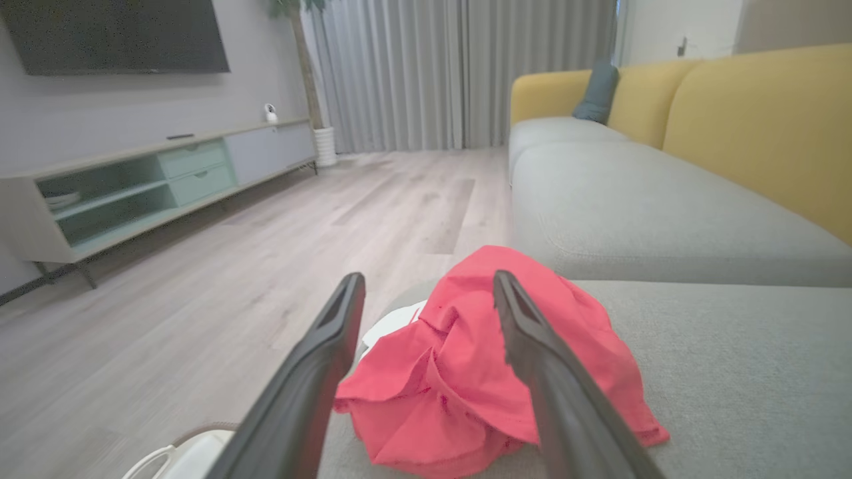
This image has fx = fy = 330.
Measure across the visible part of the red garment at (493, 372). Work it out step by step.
True span ≈ 17.9 cm
Edge pixels: (474, 253), (506, 452)
Span in pixels = √((506 - 474)² + (452 - 253)²) = 202 px
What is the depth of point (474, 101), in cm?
341.4
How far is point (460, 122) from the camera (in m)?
3.465
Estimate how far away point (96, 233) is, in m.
1.427
